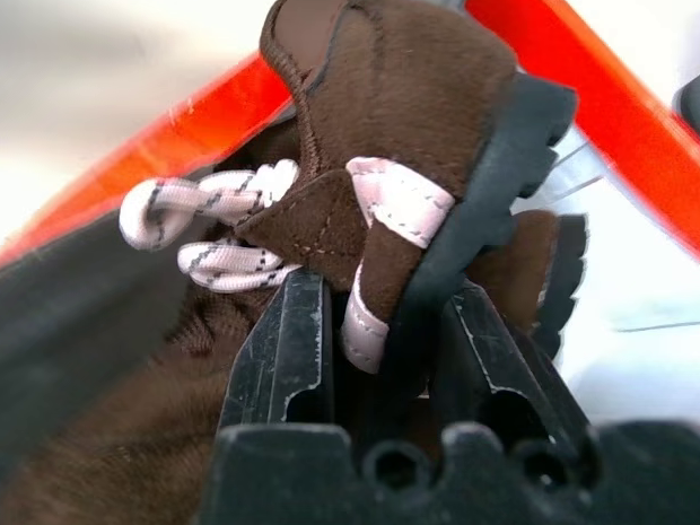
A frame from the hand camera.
- closer one? the surface at <556, 390> / the surface at <607, 58>
- The surface at <556, 390>.
- Tell me if the surface at <452, 57> is beyond 5 centimetres from the camera.
- Yes.
- Depth reading at the surface at <85, 460>?
- Around 7.8 centimetres.
- camera to the surface at <207, 438> distance pls
- Around 7.7 centimetres.
- Estimate how far from the lens the surface at <469, 197> is.
- Around 7.5 centimetres.
- How far off is the surface at <339, 63> from whoever took this picture?
- Around 8.9 centimetres.
- If I drew a straight line from the surface at <207, 438> to the surface at <469, 197>, how long would it be?
- Around 6.1 centimetres.
